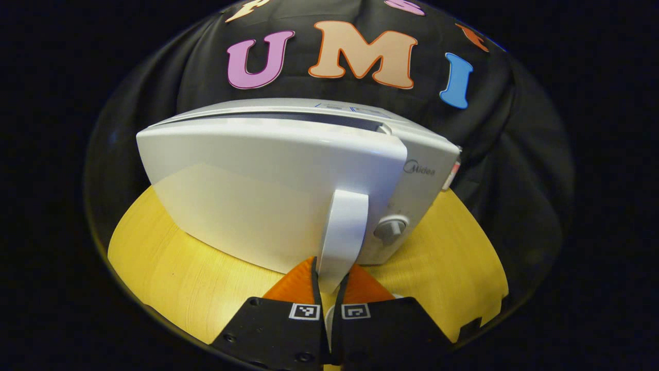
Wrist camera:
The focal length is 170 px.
The spot at <297, 165> vs the spot at <302, 245>, which is nearer the lens?
The spot at <297, 165>
the depth at the spot at <209, 91>? Use mm.
Approx. 452 mm
Does the spot at <343, 146> or the spot at <248, 222> sit farther from the camera?
The spot at <248, 222>
Check whether the distance from the camera to the spot at <230, 279> exceeds 400 mm. (Y/N)
N
